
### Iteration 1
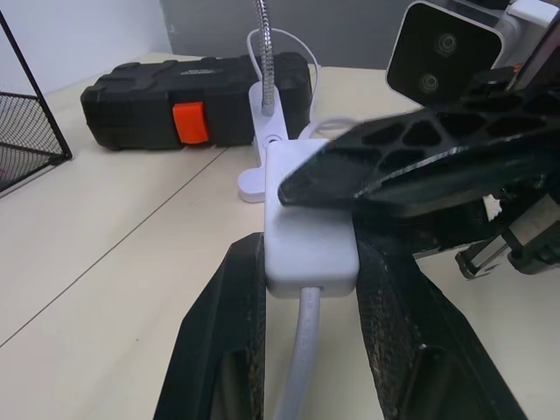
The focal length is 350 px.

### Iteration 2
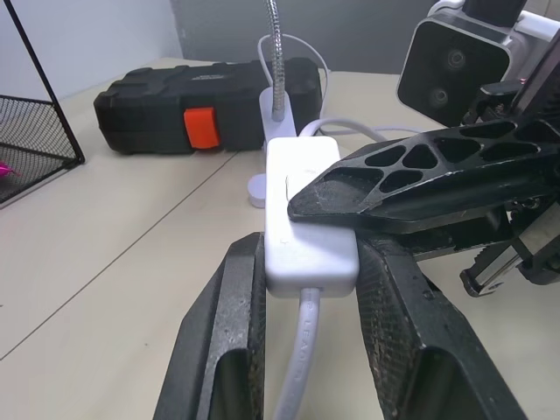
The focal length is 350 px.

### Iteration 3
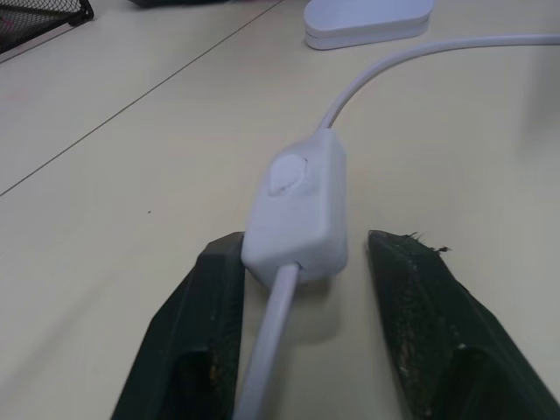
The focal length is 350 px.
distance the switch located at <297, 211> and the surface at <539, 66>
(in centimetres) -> 14.6
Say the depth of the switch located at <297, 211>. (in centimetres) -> 8.8
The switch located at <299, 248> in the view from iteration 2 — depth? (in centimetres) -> 8.7
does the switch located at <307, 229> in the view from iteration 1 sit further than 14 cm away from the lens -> no
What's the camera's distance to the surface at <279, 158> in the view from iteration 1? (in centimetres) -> 10.3
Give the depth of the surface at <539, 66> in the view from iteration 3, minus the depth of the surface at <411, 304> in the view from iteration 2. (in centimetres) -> 9.0
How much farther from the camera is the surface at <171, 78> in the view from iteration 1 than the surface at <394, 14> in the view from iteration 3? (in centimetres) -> 18.4
